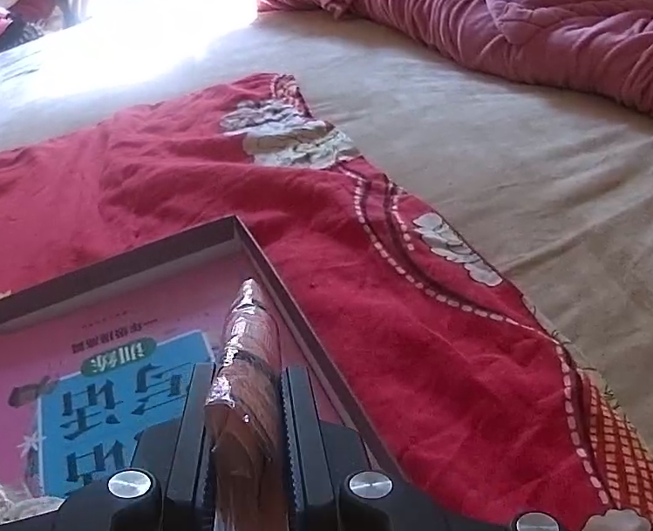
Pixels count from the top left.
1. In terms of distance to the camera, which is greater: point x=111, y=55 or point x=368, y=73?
Point x=111, y=55
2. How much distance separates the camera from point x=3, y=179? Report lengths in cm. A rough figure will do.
58 cm
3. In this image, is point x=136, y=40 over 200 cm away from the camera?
No
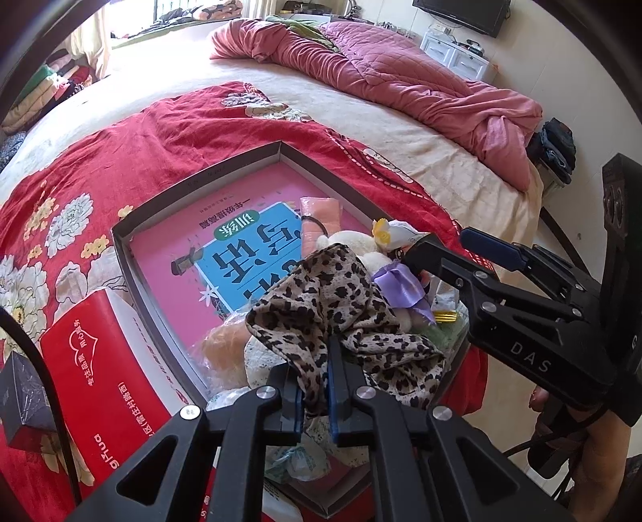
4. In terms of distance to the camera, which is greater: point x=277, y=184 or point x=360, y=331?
Point x=277, y=184
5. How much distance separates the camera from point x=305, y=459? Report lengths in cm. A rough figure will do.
10 cm
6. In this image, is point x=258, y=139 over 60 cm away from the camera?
No
